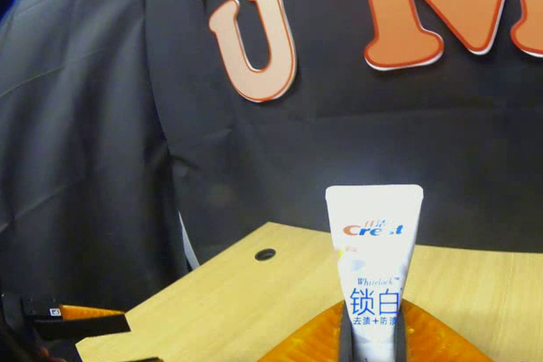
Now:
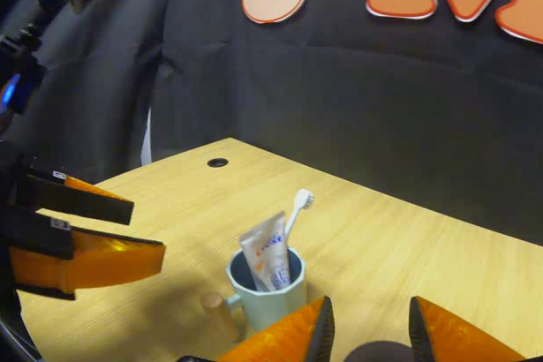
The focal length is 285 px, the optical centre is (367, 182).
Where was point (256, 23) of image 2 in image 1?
[255, 102]
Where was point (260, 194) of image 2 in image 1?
[321, 279]
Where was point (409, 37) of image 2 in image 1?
[424, 86]
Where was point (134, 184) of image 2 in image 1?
[188, 293]
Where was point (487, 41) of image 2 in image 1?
[511, 70]
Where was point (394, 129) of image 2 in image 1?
[440, 184]
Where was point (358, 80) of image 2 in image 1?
[386, 143]
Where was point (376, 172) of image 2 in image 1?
[433, 228]
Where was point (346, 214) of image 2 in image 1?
[418, 281]
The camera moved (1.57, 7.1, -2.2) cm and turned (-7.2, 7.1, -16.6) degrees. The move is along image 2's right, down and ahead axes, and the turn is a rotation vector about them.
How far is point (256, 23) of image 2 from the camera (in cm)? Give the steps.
Match in image 1: (255, 102)
Lens distortion: too large to triangulate
Depth ~ 47.5 cm
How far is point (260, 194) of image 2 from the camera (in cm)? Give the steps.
Match in image 1: (321, 279)
Lens distortion: too large to triangulate
Depth ~ 49.4 cm
